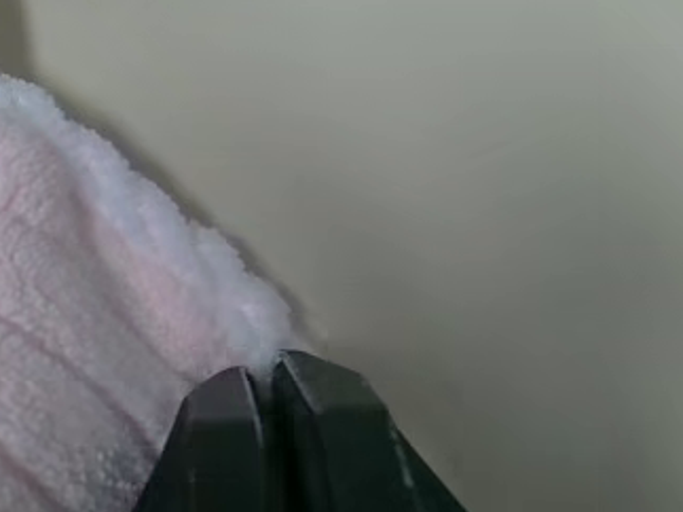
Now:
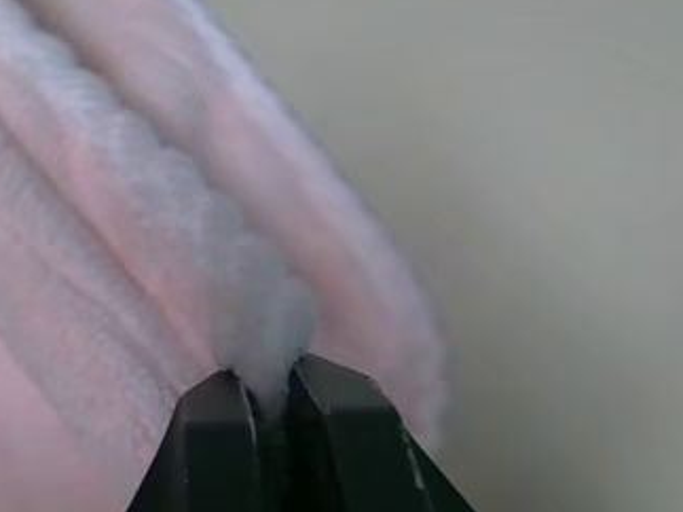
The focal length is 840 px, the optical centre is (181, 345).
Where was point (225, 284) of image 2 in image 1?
moved
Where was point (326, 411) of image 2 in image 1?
on the gripper
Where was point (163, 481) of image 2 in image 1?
on the gripper
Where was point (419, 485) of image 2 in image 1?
on the gripper
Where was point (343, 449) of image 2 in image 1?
on the gripper
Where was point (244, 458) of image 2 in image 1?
on the gripper
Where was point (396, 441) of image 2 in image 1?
on the gripper
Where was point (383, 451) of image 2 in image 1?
on the gripper
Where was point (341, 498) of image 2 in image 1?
on the gripper
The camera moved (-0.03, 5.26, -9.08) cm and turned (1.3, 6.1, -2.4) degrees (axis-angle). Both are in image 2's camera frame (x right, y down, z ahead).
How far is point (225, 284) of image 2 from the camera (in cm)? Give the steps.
Same point in image 1: it moved, so can't triangulate
Depth ≈ 9.3 cm
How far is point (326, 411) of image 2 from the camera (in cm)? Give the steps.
Same point in image 1: it moves with the camera, so can't triangulate
Depth ≈ 7.4 cm
